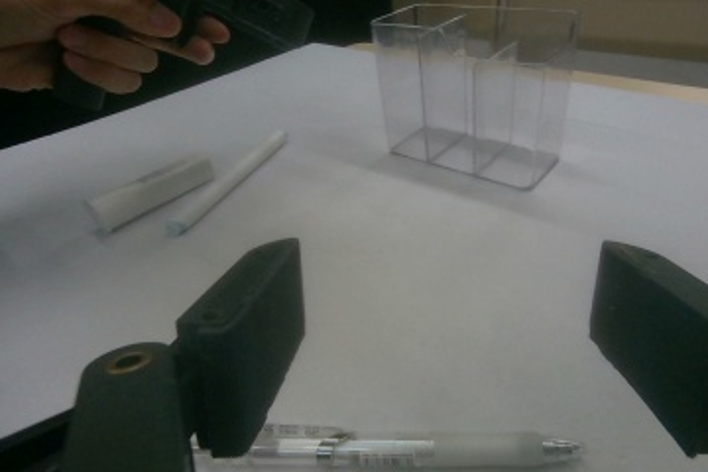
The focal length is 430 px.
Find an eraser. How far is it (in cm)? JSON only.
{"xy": [158, 187], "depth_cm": 31.7}
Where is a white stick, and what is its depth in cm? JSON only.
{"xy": [177, 225], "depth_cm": 29.1}
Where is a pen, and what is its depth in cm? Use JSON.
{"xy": [294, 447], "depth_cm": 16.7}
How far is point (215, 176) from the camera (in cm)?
35.6
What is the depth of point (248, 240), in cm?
28.1
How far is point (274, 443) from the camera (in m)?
0.17
